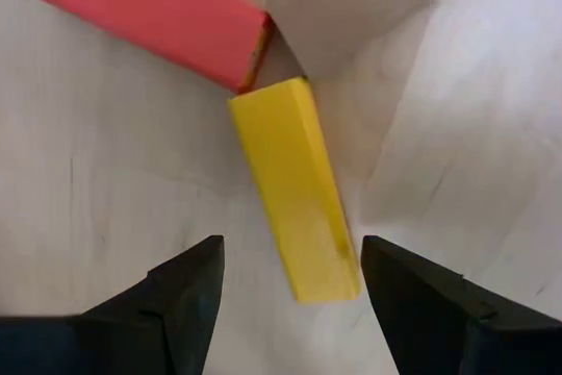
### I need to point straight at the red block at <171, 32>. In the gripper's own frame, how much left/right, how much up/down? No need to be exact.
left: 4 cm, then up: 6 cm

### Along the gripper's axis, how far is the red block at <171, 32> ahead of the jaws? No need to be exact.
1 cm

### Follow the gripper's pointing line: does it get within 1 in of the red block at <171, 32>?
nope

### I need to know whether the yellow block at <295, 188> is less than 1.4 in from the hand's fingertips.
yep

